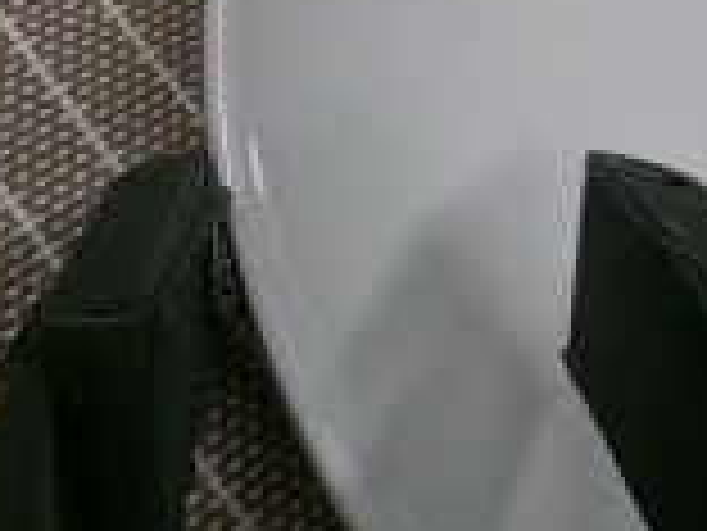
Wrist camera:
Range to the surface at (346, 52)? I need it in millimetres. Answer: 108 mm
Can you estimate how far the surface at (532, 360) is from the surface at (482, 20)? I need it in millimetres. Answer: 46 mm
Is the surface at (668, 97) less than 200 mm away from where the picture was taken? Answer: Yes
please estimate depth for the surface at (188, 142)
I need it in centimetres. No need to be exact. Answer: 12 cm
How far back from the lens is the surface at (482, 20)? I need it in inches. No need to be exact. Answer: 5 in
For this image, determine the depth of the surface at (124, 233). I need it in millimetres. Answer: 81 mm
